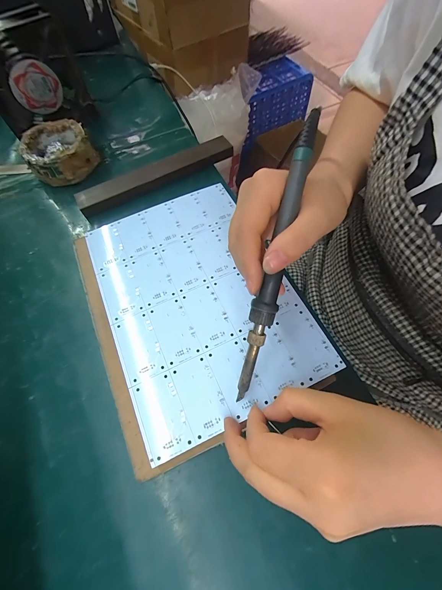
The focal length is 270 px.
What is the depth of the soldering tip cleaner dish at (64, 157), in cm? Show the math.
Edge pixels: (41, 123), (76, 183)
Physical span ≈ 9.3 cm
Span in the image = √((76 − 41)² + (183 − 123)²) = 69 px
Depth = focal length × physical span / span in the image = 270 × 9.3 / 69 = 36.4 cm
